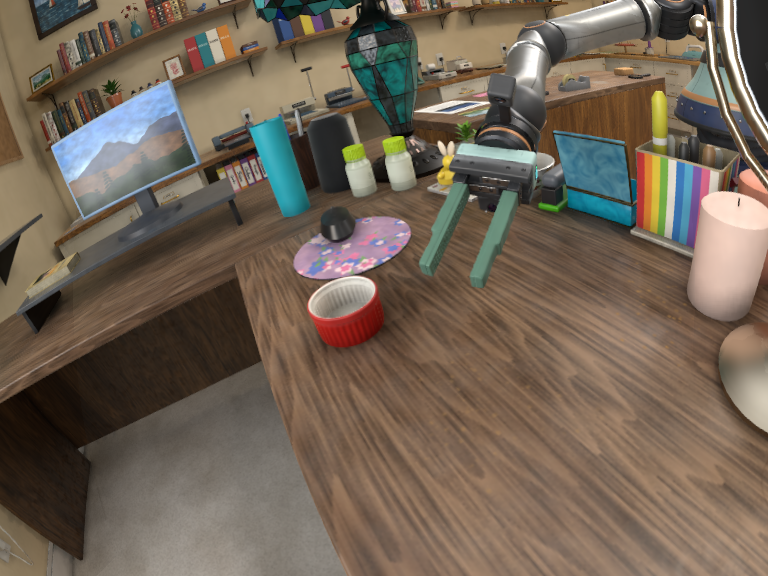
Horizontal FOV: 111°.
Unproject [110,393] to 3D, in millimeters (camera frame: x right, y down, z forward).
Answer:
(-1124, 434, 1318)

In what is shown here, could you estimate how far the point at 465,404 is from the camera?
1.174 feet

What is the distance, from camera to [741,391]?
0.804 ft

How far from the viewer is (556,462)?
0.280 metres

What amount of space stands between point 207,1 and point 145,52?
0.575m

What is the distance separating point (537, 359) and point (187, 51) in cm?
277.0

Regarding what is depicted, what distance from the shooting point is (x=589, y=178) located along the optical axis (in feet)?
1.775

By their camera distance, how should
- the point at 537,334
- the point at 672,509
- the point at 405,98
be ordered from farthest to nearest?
the point at 405,98 > the point at 537,334 > the point at 672,509

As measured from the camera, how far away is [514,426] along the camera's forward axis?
322 millimetres

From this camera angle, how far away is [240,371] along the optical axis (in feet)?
5.620

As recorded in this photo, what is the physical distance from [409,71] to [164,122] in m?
0.634

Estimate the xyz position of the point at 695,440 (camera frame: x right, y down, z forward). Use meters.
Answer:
(0.264, 0.129, 0.245)

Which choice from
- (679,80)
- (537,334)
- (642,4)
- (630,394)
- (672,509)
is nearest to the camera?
(672,509)

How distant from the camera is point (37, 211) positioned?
1828 millimetres

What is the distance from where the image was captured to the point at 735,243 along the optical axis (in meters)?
0.282

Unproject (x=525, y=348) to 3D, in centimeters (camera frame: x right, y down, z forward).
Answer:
(14.9, 6.4, 39.6)

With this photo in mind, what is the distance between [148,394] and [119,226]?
1233 mm

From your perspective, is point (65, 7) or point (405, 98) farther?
point (65, 7)

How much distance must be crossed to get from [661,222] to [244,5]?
2914 millimetres

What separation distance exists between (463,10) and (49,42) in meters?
3.374

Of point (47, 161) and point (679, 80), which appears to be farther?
point (679, 80)

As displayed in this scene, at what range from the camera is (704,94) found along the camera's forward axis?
543 millimetres

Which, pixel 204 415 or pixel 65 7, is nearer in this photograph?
pixel 204 415
